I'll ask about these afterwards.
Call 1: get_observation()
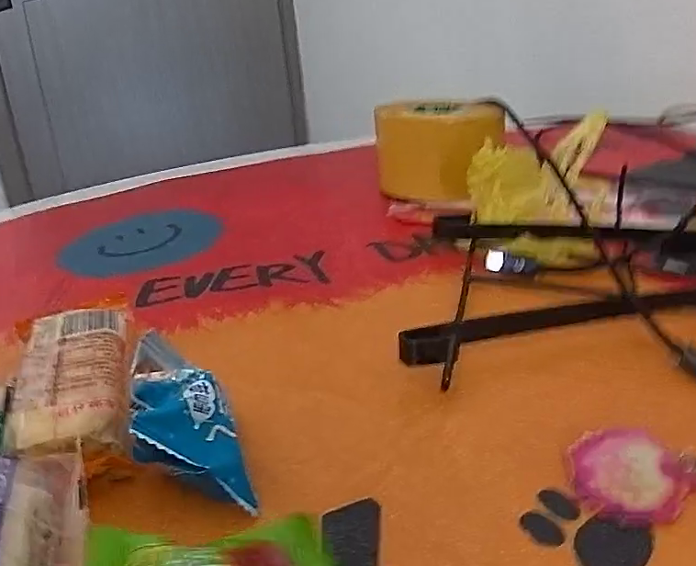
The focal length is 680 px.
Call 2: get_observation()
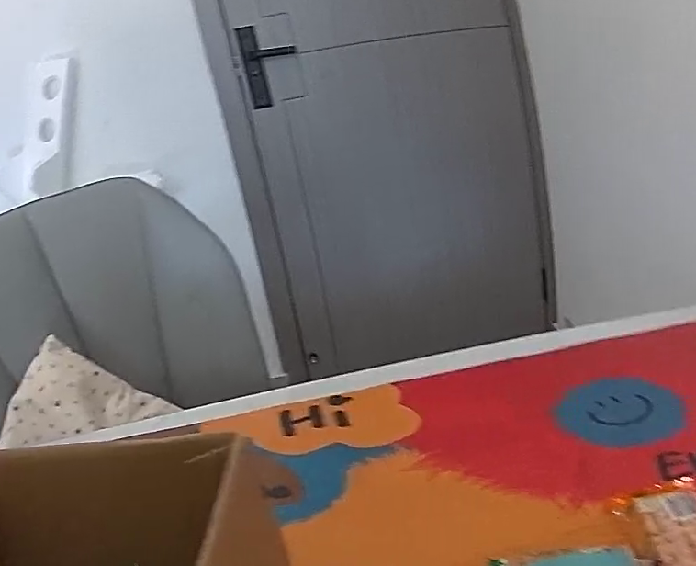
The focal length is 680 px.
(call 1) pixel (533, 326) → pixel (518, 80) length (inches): 31
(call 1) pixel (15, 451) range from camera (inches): 7
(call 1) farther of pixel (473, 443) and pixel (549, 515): pixel (473, 443)
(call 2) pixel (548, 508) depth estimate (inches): 14
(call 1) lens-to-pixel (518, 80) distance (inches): 38
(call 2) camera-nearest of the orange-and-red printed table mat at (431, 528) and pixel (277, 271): orange-and-red printed table mat at (431, 528)
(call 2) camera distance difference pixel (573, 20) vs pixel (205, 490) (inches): 48
